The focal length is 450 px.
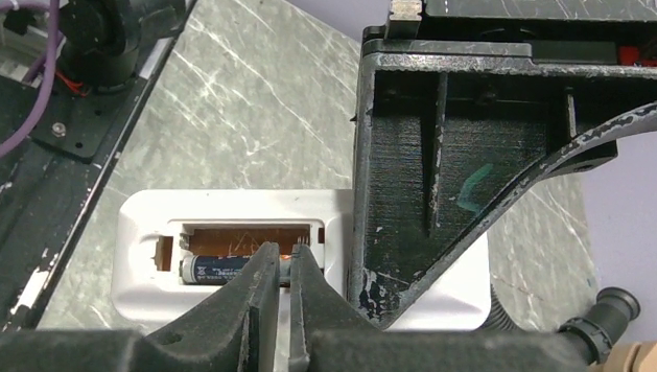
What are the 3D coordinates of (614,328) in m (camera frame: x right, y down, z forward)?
(0.375, 0.188, 0.610)

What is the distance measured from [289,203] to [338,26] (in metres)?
0.597

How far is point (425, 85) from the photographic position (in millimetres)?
140

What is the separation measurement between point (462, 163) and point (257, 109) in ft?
1.349

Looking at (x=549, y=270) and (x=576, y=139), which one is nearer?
(x=576, y=139)

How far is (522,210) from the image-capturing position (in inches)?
27.85

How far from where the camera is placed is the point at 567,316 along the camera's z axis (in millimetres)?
656

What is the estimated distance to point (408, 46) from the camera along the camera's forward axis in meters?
0.136

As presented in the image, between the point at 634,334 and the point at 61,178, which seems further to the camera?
the point at 634,334

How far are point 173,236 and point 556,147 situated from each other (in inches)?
5.02

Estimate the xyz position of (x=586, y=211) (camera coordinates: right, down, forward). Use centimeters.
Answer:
(44.1, 4.4, 80.0)

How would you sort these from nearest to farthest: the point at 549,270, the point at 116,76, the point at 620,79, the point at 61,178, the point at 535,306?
the point at 620,79 < the point at 61,178 < the point at 116,76 < the point at 535,306 < the point at 549,270

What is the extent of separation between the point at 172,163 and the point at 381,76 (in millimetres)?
350

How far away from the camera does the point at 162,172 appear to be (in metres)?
0.432

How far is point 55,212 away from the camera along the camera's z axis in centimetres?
36.6

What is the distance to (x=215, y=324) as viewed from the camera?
8.1 cm

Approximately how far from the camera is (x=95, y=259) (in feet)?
1.210

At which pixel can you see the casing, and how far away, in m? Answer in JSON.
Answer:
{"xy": [153, 289], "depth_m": 0.150}
